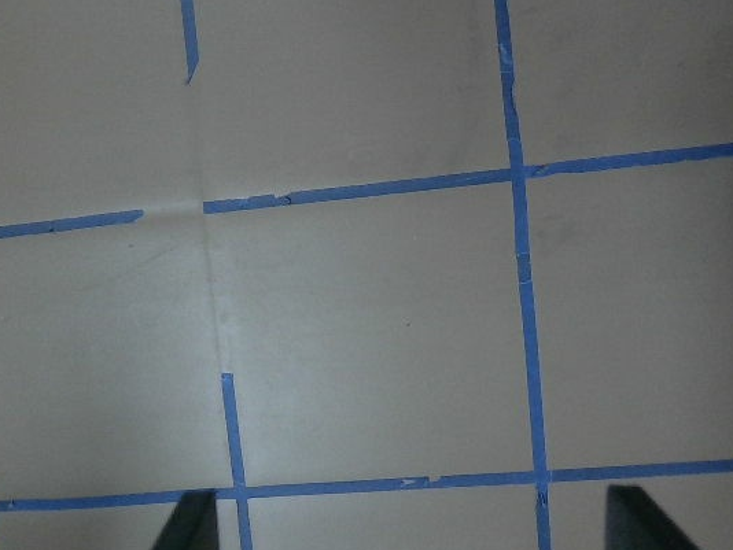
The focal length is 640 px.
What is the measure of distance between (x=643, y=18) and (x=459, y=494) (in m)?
0.391

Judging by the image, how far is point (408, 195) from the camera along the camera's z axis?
19.68 inches

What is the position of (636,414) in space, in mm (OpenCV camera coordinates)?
(208, 108, 496)

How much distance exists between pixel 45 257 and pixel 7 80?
150 mm

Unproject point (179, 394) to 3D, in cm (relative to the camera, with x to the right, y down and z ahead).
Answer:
(-15.6, 10.0, 53.2)

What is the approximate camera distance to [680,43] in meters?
0.471

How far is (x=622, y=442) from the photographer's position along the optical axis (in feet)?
1.637

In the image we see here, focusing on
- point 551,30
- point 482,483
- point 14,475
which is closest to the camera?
point 551,30

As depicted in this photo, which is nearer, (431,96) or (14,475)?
(431,96)

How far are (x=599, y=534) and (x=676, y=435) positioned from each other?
3.89 inches

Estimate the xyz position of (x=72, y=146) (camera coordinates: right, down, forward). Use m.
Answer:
(-0.243, -0.107, 0.524)

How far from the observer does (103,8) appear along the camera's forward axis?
1.679 feet

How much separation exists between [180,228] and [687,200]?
39.4cm

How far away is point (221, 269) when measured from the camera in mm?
520

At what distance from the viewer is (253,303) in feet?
1.704

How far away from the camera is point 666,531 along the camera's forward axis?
12.3 centimetres

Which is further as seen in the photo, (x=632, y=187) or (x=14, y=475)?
(x=14, y=475)

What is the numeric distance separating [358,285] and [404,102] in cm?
14.8

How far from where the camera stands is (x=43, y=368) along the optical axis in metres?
0.543

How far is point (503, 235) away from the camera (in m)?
0.495

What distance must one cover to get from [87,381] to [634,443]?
0.449m

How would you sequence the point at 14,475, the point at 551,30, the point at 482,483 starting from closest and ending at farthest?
1. the point at 551,30
2. the point at 482,483
3. the point at 14,475
